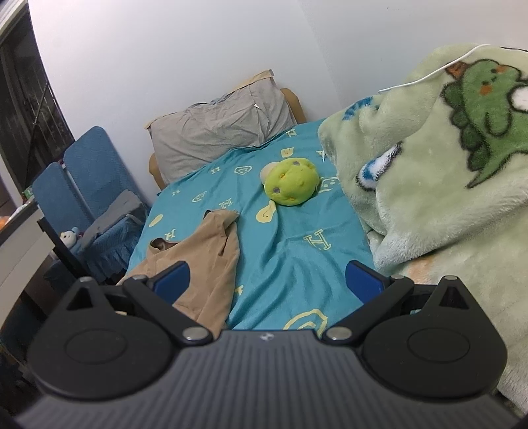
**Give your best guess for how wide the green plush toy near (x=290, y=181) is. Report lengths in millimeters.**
135 millimeters

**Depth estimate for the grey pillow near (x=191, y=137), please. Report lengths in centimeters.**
Depth: 106.2 centimeters.

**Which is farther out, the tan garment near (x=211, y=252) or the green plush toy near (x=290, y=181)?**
That would be the green plush toy.

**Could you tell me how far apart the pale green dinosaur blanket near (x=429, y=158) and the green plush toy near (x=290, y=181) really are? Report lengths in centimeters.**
About 37.2 centimeters, straight-line.

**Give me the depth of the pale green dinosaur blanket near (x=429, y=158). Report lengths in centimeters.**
Maybe 20.5 centimeters.

